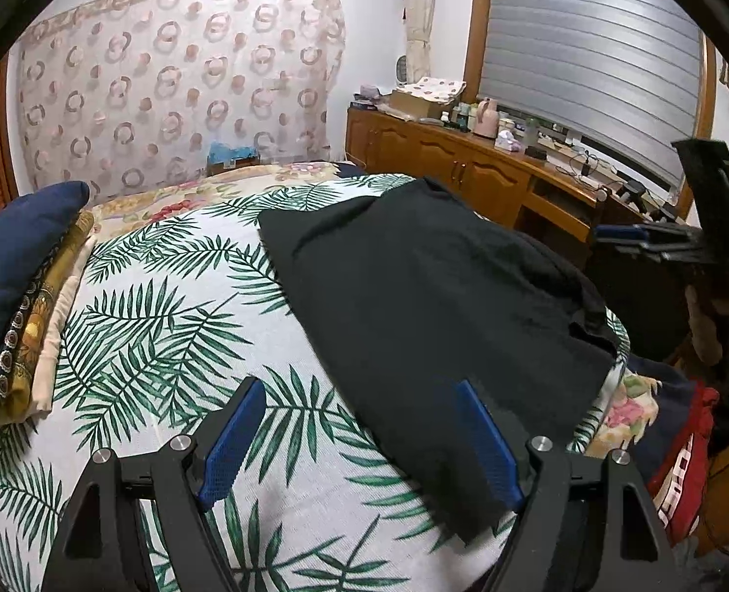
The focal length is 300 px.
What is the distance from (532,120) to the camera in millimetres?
1186

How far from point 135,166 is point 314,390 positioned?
197.9cm

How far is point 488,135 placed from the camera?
1360 millimetres

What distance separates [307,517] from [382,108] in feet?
6.550

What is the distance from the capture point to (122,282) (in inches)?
9.04

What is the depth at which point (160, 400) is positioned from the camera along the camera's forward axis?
15.3 centimetres

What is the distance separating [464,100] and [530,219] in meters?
0.937

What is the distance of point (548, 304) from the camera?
0.236 m

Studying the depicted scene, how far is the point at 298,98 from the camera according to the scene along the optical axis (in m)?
1.643

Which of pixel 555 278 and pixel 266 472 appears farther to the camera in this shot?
pixel 555 278

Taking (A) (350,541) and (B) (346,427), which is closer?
(A) (350,541)

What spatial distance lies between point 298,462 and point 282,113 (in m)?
2.042

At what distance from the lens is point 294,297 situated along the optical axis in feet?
0.762

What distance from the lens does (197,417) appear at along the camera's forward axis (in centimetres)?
15.1

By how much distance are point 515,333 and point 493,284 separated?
5.5 centimetres

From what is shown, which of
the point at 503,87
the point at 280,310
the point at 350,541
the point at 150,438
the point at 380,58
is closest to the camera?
the point at 350,541

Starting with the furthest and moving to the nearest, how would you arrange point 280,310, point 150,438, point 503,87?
1. point 503,87
2. point 280,310
3. point 150,438

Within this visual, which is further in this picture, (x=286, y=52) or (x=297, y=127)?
(x=297, y=127)

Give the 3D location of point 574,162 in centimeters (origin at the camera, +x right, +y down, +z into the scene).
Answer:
(100.6, -64.8, 109.2)

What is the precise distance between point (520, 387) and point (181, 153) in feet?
6.634

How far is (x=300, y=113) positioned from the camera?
1.713m

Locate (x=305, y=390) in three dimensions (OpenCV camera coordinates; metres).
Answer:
(-0.036, 0.058, 0.177)

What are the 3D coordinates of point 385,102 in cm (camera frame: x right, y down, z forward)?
(13.6, -123.5, 164.3)
